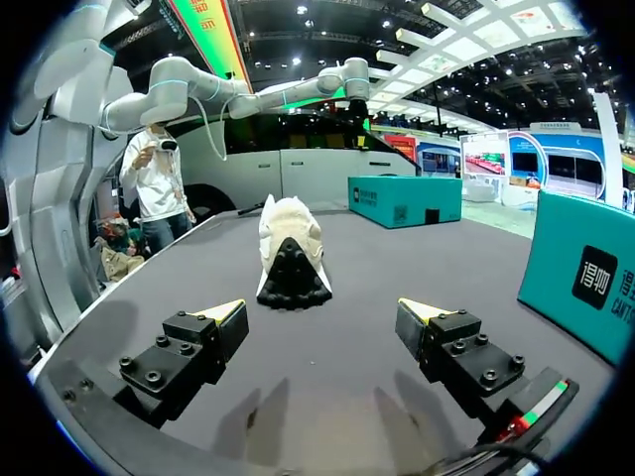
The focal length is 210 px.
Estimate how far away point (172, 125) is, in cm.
232.1
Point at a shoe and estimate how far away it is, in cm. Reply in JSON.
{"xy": [294, 282], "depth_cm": 22.6}
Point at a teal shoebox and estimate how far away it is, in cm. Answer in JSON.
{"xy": [398, 202], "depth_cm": 54.1}
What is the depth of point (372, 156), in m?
2.818
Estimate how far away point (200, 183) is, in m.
2.407
